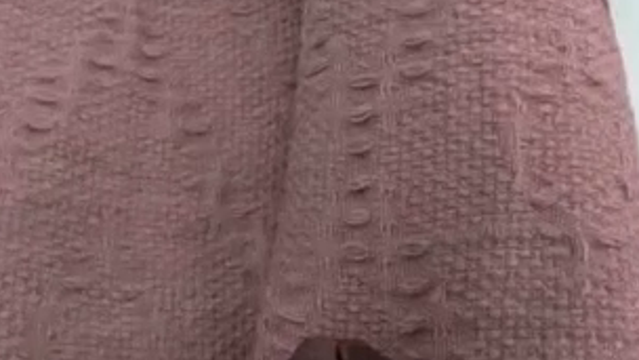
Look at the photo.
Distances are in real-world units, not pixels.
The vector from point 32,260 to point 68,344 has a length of 1.9cm.
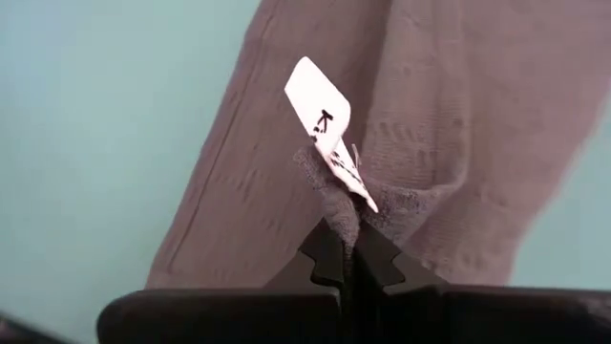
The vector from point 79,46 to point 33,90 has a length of 4.7cm.
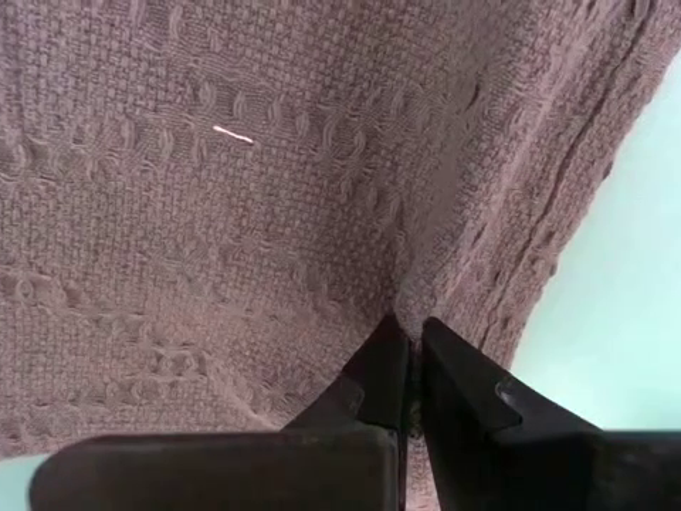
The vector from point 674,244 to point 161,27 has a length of 15.7cm.
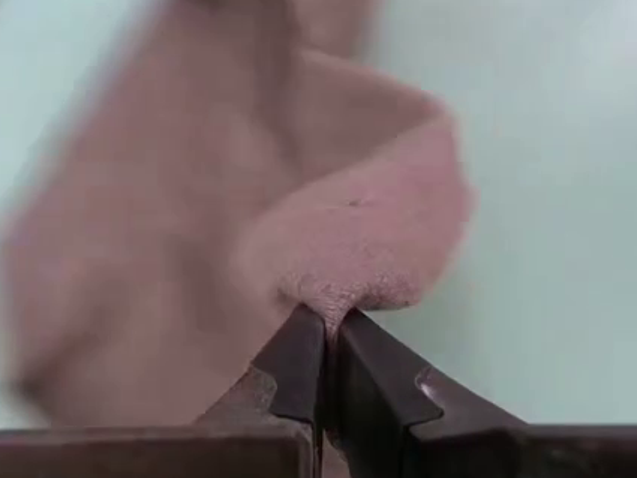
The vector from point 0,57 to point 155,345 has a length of 31.8cm.
